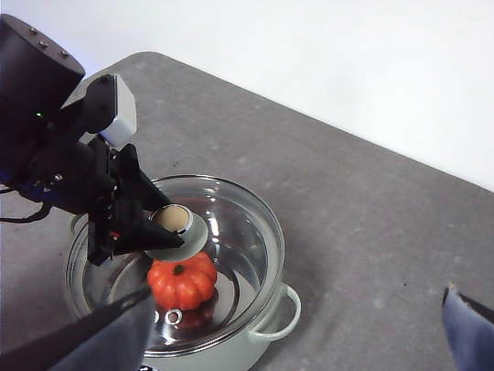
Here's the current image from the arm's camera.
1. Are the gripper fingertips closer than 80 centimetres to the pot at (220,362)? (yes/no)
yes
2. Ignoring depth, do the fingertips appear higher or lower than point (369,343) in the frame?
The fingertips are higher in the frame.
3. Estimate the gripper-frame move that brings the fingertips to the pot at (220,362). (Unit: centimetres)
Measured from the fingertips in the tool frame, the pot at (220,362) lies 8.2 centimetres left, 22.4 centimetres down and 23.4 centimetres forward.
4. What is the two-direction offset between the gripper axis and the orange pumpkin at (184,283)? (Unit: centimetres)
To line the gripper up with the orange pumpkin at (184,283) in its own frame, it should move 13.3 centimetres left and 17.1 centimetres down.
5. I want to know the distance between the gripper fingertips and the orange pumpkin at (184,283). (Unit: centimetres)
The distance from the fingertips to the orange pumpkin at (184,283) is 37.4 centimetres.
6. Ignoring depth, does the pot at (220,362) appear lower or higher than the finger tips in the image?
In the image, the pot at (220,362) appears lower than the finger tips.
